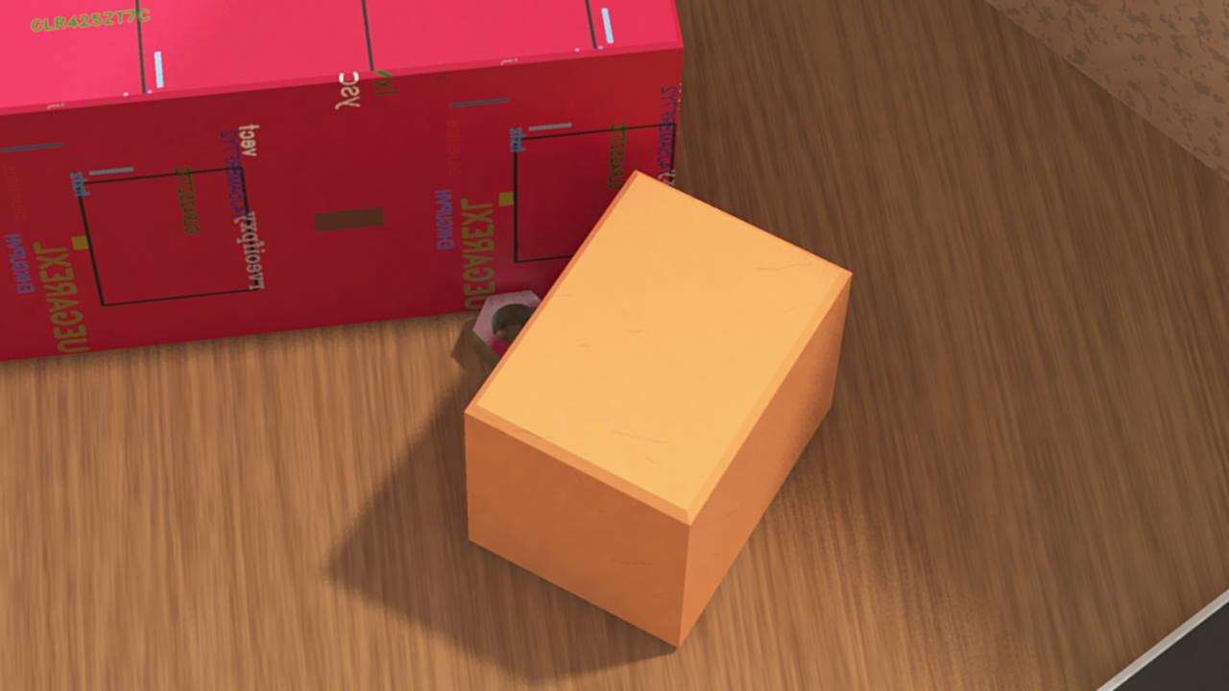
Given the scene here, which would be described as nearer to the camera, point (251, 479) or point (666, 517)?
point (666, 517)

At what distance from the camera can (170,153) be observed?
0.480 metres

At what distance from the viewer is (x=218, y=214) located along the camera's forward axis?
1.627ft

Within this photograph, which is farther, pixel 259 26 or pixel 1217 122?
pixel 1217 122

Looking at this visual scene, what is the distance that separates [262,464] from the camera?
514 mm

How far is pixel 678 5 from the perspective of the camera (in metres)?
0.569

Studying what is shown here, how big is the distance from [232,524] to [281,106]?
75 millimetres

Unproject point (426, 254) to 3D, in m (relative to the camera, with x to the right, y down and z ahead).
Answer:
(-0.032, -0.015, 0.514)

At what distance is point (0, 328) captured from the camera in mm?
514

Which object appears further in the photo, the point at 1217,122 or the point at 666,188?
the point at 1217,122

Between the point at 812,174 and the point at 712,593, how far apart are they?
0.088m

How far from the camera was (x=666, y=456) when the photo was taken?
466mm

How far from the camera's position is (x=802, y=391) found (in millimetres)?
493

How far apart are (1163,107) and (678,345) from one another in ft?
0.404

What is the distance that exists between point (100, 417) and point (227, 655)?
51mm

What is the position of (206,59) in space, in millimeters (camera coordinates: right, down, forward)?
(-63, -44, 472)

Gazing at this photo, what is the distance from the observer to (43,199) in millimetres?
486

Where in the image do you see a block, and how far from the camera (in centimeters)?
(654, 406), 47.1 centimeters
